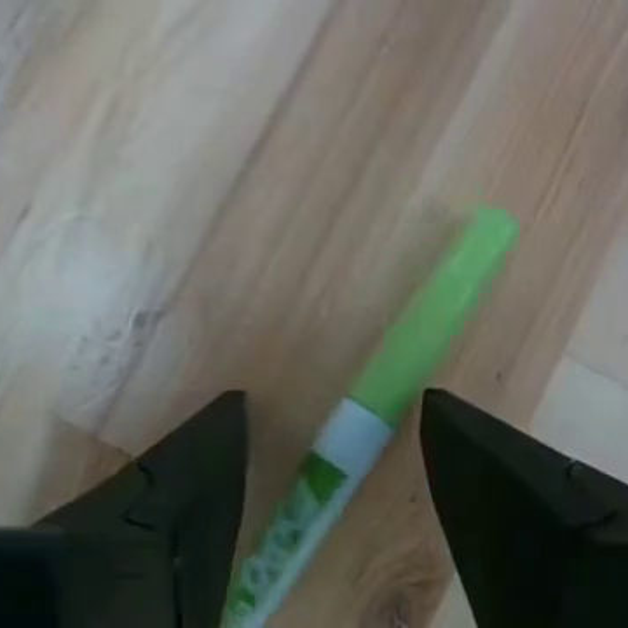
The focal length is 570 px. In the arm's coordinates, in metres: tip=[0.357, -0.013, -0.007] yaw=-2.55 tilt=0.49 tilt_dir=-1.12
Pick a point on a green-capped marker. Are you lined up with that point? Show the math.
Green-capped marker: pixel (412, 356)
Going straight down, the gripper lands at: (338, 418)
Gap right in the image ≈ 0.014 m
Gap up in the image ≈ 0.011 m
Image right, in the arm's axes = (cos(yaw), sin(yaw)) = (cos(-2.55), sin(-2.55)) = (-0.830, -0.558)
Image up, in the arm's axes = (-sin(yaw), cos(yaw)) = (0.558, -0.830)
Move = gap right · image right + gap up · image up = 0.014 · (-0.830, -0.558) + 0.011 · (0.558, -0.830) = (-0.005, -0.017) m
New position = tip + move = (0.357, -0.013) + (-0.005, -0.017) = (0.352, -0.030) m
Distance to move = √((-0.005)² + (-0.017)²) = 0.018 m
Lined up (within 0.02 m)? 0.018 < 0.02, so yes
